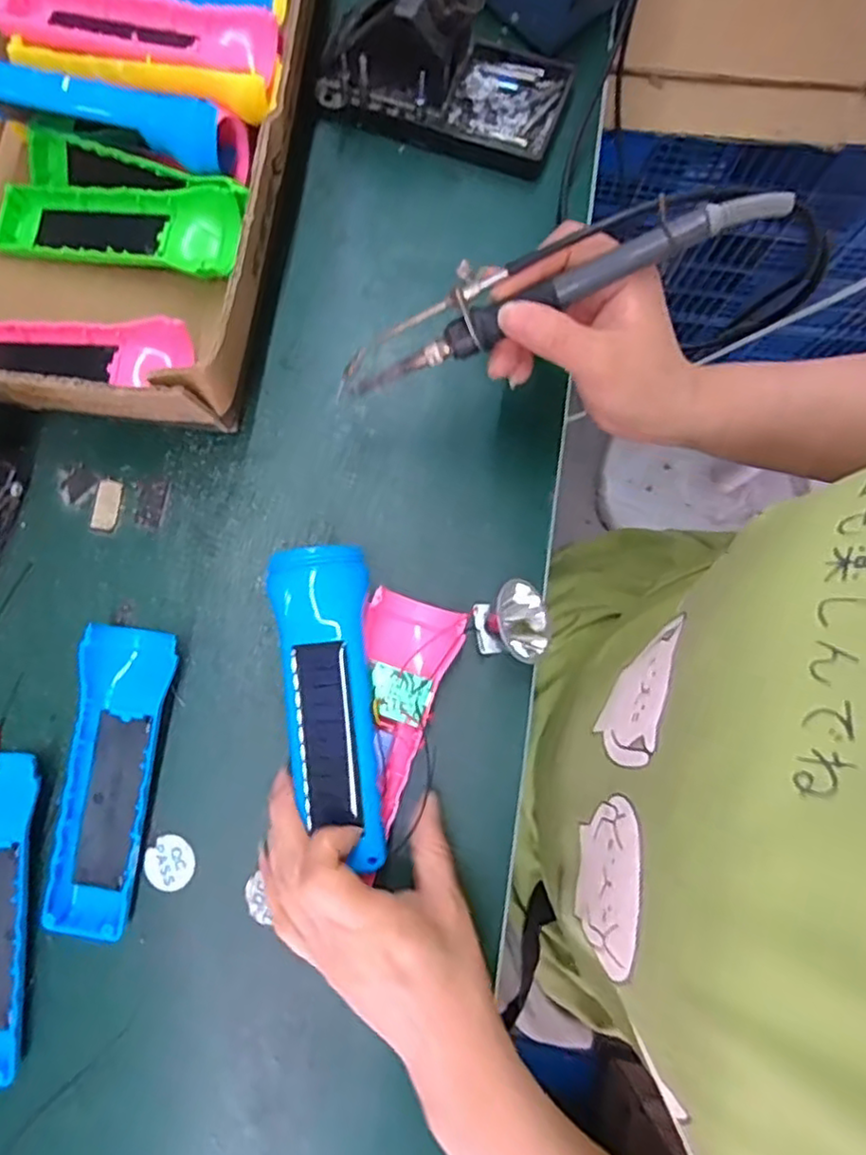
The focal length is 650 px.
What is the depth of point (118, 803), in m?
0.336
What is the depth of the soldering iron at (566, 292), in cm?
30.2
